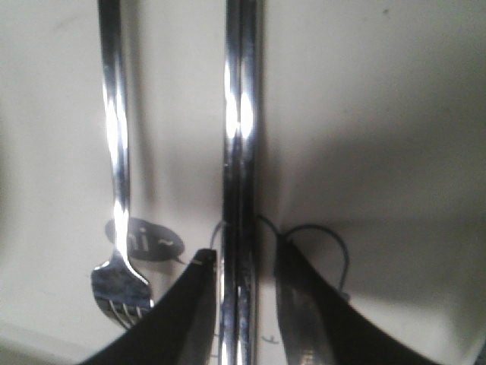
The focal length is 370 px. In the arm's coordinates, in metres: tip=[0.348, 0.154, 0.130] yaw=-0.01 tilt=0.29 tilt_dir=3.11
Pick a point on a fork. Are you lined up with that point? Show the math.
Fork: at (117, 197)
Where the gripper would land: (259, 255)
Error right in the image: about -0.049 m
Error up in the image: about 0.019 m
Image right, in the arm's axes = (cos(yaw), sin(yaw)) = (cos(-0.01), sin(-0.01)) = (1.000, -0.010)
Image up, in the arm's axes = (-sin(yaw), cos(yaw)) = (0.010, 1.000)
Move = error right * image right + error up * image up = -0.049 * (1.000, -0.010) + 0.019 * (0.010, 1.000) = (-0.049, 0.019) m
New position = tip + move = (0.348, 0.154) + (-0.049, 0.019) = (0.299, 0.173) m
Length of the move = sqrt((-0.049)^2 + 0.019^2) = 0.053 m
Lined up (within 0.02 m)? 0.053 >= 0.02, so no
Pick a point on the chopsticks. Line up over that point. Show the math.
Chopsticks: at (240, 182)
Where the gripper would land: (259, 255)
Error right in the image: about -0.006 m
Error up in the image: about 0.026 m
Image right, in the arm's axes = (cos(yaw), sin(yaw)) = (cos(-0.01), sin(-0.01)) = (1.000, -0.010)
Image up, in the arm's axes = (-sin(yaw), cos(yaw)) = (0.010, 1.000)
Move = error right * image right + error up * image up = -0.006 * (1.000, -0.010) + 0.026 * (0.010, 1.000) = (-0.006, 0.026) m
New position = tip + move = (0.348, 0.154) + (-0.006, 0.026) = (0.342, 0.180) m
Length of the move = sqrt((-0.006)^2 + 0.026^2) = 0.027 m
Already lined up (within 0.02 m)? 0.027 >= 0.02, so no
